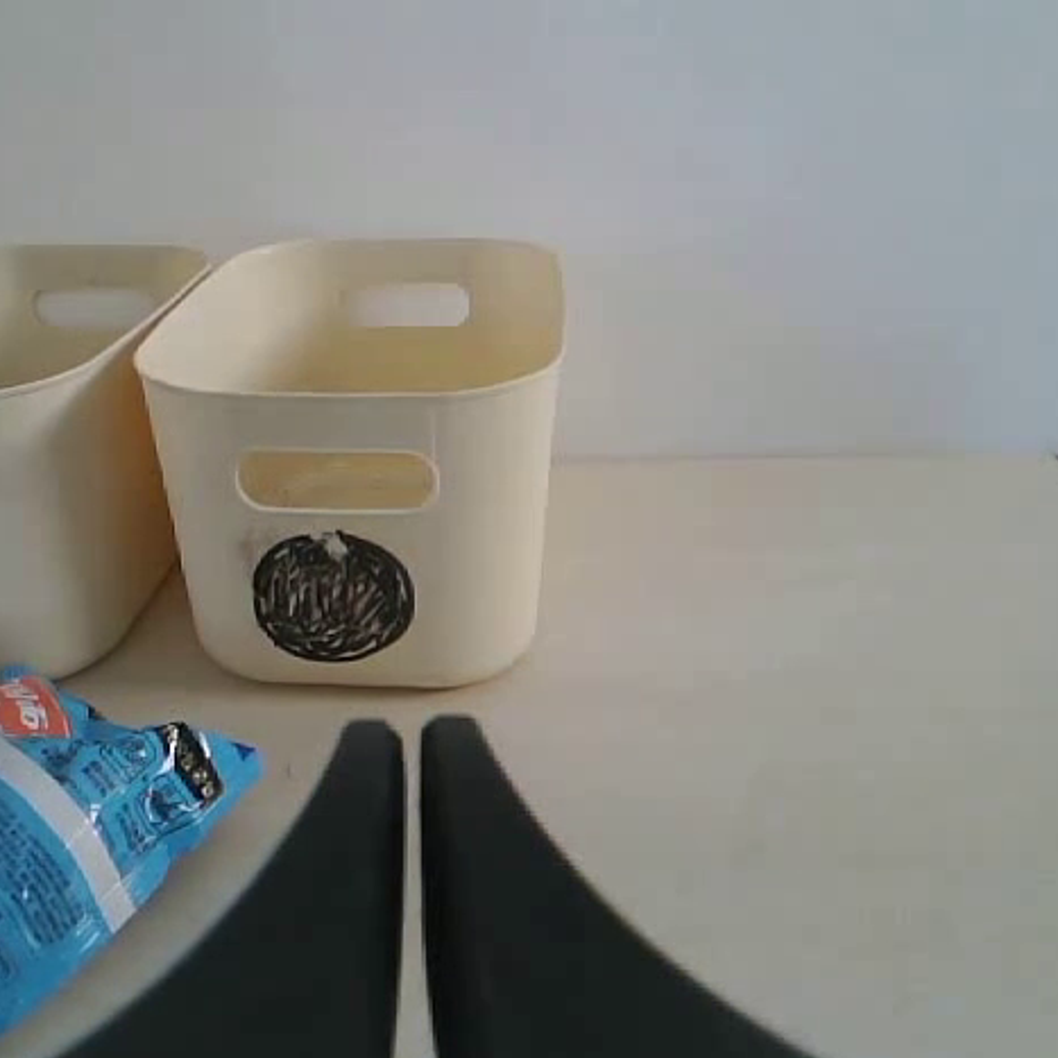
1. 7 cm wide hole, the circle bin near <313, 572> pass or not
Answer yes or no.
no
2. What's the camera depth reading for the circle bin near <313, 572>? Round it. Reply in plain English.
Roughly 46 cm from the viewpoint.
